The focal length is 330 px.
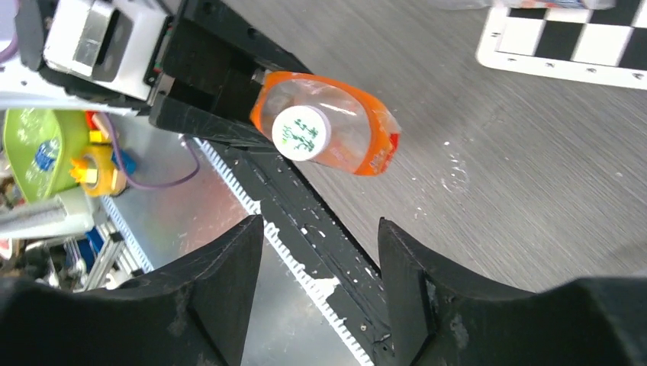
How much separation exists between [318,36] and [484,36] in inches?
8.93

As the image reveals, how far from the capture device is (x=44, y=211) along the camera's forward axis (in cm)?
80.0

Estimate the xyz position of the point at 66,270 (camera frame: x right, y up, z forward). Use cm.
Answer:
(-172.5, -57.6, 217.5)

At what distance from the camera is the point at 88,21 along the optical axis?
0.555ft

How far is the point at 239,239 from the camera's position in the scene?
0.357 feet

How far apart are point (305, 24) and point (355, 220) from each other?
30.4 centimetres

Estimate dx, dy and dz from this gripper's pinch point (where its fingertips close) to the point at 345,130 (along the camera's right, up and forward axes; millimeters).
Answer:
(16, 52, 70)

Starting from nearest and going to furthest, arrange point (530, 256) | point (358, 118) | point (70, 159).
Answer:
point (358, 118)
point (530, 256)
point (70, 159)

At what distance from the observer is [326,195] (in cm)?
51.4

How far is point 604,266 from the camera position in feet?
1.155

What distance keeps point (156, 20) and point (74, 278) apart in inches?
102.26

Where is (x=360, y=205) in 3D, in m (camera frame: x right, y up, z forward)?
(0.052, -0.032, 0.488)

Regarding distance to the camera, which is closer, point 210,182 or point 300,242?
point 300,242

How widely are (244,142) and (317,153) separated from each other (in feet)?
0.303

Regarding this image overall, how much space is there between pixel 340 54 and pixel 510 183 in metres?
0.282

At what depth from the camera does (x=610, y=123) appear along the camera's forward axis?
1.095 feet

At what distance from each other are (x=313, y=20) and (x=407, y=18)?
0.466 ft

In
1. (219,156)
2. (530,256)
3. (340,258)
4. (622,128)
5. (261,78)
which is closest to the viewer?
(261,78)

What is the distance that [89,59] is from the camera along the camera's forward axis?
0.573 feet

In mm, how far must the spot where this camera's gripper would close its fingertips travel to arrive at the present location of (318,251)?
395

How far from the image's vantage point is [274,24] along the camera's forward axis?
0.520m

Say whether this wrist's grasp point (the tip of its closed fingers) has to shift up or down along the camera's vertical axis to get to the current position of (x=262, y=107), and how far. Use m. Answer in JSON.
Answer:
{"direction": "up", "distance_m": 0.071}

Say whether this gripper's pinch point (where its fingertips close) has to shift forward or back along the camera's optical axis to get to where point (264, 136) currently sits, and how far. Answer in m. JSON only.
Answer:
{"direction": "forward", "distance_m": 0.099}

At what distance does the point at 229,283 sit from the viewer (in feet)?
0.321

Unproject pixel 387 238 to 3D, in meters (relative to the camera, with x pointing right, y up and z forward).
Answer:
(0.023, -0.021, 0.125)

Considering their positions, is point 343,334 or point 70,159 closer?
point 343,334
